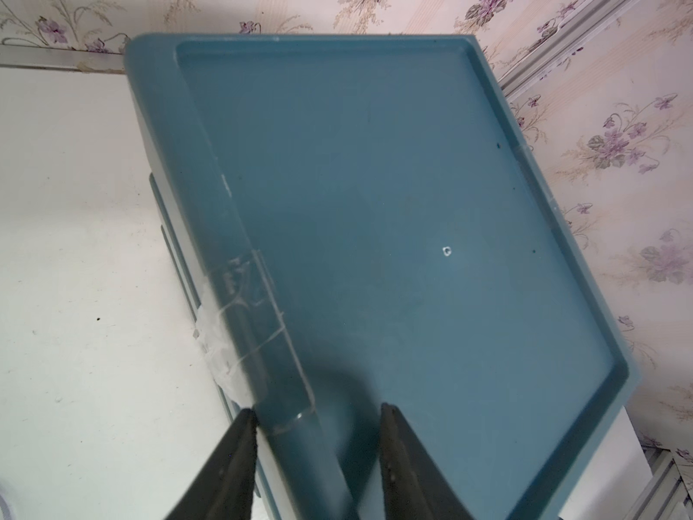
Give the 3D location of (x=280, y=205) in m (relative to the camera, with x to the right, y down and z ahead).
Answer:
(-0.024, -0.019, 0.104)

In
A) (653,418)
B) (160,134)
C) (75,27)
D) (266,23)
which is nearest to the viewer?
(160,134)

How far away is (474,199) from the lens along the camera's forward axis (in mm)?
160

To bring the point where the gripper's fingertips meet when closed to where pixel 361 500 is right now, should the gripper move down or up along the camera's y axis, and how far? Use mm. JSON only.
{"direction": "down", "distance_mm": 21}

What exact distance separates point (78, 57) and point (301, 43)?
1.122 ft

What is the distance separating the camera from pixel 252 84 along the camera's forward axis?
0.11 metres

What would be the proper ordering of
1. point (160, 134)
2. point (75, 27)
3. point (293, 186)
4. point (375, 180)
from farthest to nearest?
point (75, 27) > point (375, 180) > point (293, 186) > point (160, 134)

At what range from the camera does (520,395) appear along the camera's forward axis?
142 mm

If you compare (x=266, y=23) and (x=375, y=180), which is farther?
(x=266, y=23)

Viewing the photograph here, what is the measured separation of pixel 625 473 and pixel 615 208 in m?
0.44

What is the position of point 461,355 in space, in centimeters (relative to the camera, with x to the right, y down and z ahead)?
(4.9, 3.8, 12.9)

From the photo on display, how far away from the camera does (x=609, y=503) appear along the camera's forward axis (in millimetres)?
495

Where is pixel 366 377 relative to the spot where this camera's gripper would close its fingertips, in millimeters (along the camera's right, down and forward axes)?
(14, -10, 10)

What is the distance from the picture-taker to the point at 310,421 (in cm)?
8.0

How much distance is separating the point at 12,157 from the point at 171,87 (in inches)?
11.40

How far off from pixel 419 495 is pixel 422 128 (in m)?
0.14

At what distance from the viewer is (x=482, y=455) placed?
0.12m

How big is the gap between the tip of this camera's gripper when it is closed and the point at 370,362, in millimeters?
25

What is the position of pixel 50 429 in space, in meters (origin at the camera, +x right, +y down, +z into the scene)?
(-0.232, 0.124, 0.210)

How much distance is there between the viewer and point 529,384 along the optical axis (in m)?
0.15

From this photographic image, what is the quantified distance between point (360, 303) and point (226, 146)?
7.1 centimetres

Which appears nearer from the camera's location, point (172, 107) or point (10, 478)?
point (172, 107)

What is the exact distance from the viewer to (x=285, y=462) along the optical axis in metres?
0.08

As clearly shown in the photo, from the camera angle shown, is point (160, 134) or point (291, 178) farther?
point (291, 178)

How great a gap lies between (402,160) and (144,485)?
1.003ft

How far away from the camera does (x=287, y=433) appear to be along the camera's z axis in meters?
0.08

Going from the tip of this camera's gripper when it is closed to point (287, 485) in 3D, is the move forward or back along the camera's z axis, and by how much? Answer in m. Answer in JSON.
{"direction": "back", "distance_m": 0.019}
